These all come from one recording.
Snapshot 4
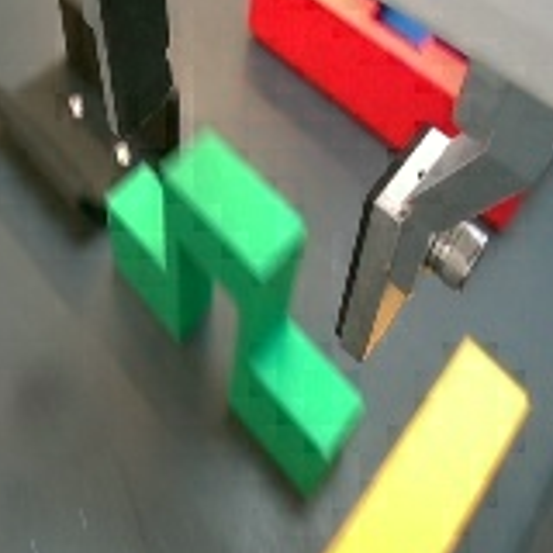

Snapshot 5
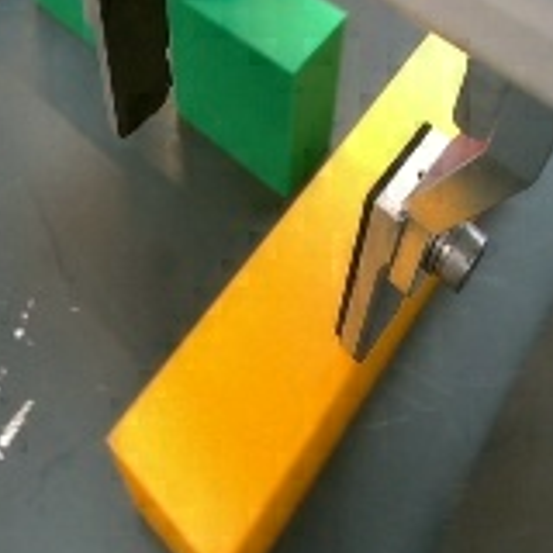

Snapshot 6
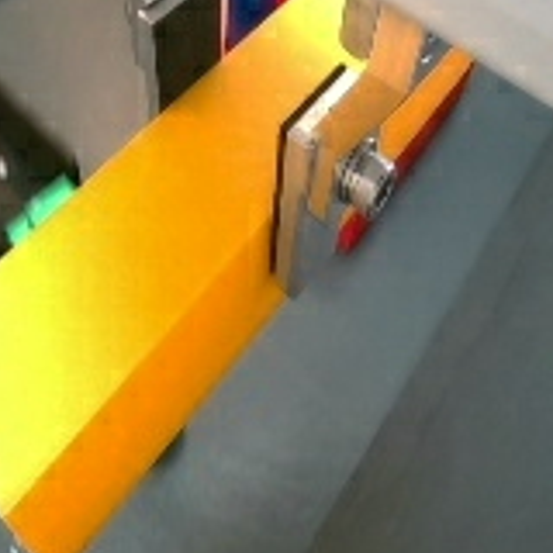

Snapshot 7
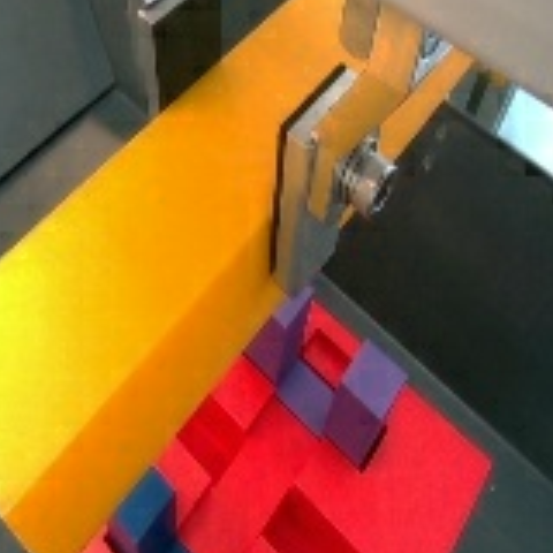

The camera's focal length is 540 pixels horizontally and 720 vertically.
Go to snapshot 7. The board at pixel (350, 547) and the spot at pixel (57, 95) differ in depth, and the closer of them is the board at pixel (350, 547).
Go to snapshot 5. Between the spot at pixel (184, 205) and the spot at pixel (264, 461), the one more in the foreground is the spot at pixel (264, 461).
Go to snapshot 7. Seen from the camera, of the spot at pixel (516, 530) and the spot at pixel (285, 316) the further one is the spot at pixel (516, 530).
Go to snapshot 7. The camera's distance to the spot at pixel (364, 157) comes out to 11.4 centimetres.
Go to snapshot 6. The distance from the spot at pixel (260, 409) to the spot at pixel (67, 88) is 32.2 centimetres.
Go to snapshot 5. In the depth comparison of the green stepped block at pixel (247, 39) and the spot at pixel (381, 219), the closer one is the spot at pixel (381, 219).
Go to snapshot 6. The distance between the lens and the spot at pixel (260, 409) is 38.7 centimetres.
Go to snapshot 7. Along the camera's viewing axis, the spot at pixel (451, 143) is 35.7 centimetres out.
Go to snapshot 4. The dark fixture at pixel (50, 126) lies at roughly 37.5 centimetres from the camera.
